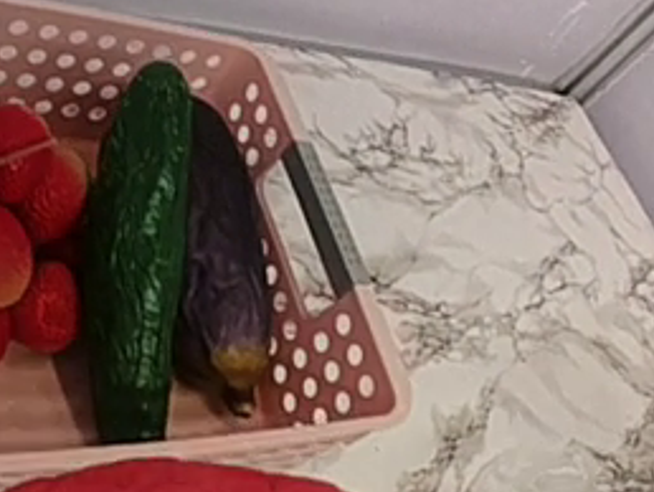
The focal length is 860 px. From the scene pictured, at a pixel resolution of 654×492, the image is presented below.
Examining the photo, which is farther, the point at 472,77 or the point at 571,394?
the point at 472,77

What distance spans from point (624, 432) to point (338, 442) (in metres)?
0.330

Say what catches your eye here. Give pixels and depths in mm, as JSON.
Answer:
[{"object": "purple eggplant", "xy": [224, 244], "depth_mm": 372}, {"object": "green cucumber", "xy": [133, 244], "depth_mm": 324}]

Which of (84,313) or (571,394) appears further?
(571,394)

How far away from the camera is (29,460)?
23.5 cm

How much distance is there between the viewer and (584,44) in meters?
0.849

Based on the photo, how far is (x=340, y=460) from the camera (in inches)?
16.51

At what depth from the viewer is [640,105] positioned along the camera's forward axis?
0.863m

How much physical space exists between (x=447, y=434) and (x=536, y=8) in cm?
44.2

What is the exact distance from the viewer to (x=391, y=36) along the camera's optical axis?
27.35 inches

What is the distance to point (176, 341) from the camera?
0.370 meters

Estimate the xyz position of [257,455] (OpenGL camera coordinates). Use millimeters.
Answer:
(-25, -78, -313)

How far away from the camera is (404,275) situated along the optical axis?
1.748 ft

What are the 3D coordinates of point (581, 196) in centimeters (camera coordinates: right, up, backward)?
(23.1, 4.3, -75.1)

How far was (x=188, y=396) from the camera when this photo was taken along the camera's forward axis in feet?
1.251

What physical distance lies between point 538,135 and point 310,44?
24.4 centimetres

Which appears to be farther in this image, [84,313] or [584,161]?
[584,161]

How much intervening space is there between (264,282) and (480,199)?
29.4cm
